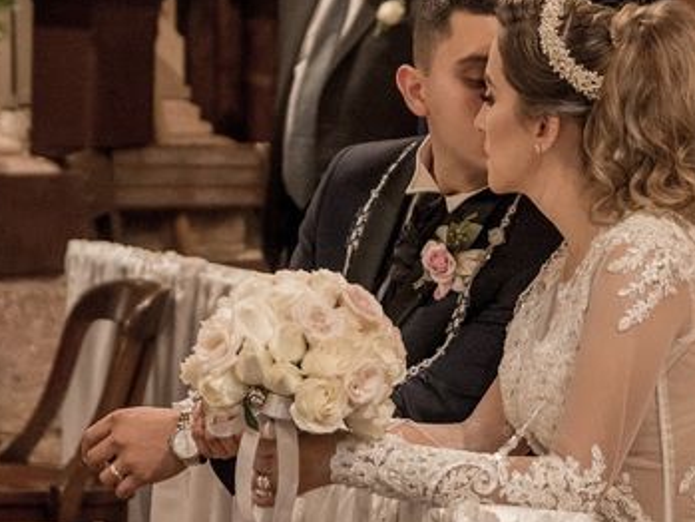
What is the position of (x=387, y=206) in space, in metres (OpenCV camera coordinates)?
(0.06, -0.09, 3.87)

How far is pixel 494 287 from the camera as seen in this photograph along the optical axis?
11.9 ft

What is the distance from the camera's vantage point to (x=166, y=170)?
700 centimetres

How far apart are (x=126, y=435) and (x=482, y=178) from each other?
0.86 meters

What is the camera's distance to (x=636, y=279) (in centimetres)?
297

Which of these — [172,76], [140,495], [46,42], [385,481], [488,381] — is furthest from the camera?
[172,76]

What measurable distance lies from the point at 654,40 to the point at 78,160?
4.17 metres

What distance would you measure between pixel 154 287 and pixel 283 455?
1.89 meters

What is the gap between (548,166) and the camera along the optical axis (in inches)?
123

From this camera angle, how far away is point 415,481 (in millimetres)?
2935

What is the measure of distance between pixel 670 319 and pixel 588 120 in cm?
29

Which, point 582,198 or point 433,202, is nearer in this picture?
point 582,198

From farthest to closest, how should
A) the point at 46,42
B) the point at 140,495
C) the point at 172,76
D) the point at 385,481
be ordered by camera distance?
the point at 172,76 → the point at 46,42 → the point at 140,495 → the point at 385,481

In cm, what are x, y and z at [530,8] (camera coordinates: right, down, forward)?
(24, -33, 315)

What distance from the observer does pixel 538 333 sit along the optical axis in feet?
10.7

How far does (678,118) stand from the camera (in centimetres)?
302

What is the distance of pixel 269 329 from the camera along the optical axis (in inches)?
114

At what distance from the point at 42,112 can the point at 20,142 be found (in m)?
0.27

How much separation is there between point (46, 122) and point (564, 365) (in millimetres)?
4162

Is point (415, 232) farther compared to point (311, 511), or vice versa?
point (415, 232)

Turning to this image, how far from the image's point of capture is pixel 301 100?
5.87 meters

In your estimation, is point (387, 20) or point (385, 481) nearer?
point (385, 481)

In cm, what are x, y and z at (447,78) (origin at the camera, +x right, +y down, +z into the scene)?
(15, -27, 365)
